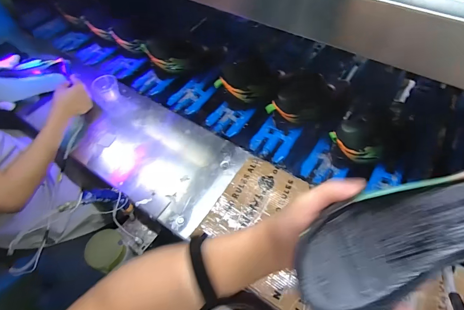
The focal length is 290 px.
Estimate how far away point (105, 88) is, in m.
0.773
